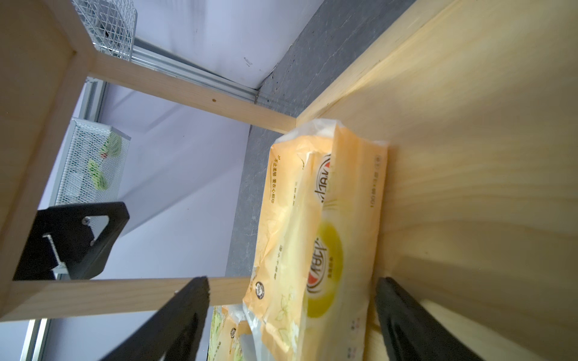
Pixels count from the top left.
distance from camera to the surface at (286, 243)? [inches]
5.0
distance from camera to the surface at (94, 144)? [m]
0.394
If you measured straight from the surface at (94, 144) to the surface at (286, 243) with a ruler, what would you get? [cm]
47.3
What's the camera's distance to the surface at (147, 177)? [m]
0.552
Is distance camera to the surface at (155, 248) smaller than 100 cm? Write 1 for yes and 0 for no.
1
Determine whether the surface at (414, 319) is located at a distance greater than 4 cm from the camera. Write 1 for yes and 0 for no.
1
